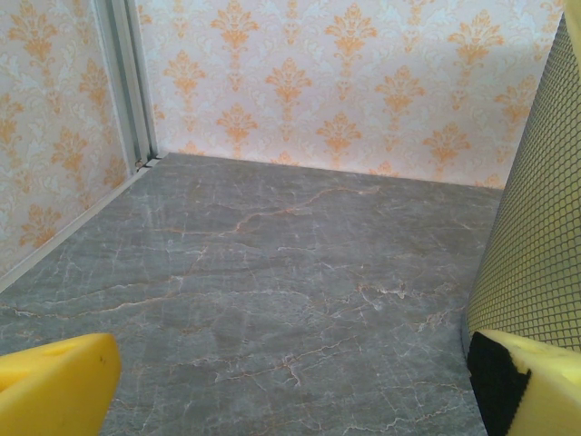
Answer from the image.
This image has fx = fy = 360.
[INFO] the point at 315,134 distance from viewpoint: 493 millimeters
[INFO] proximity winner the point at 526,26 vs the point at 225,346: The point at 225,346
[INFO] range offset the point at 396,14 behind the point at 477,296: 176 millimeters
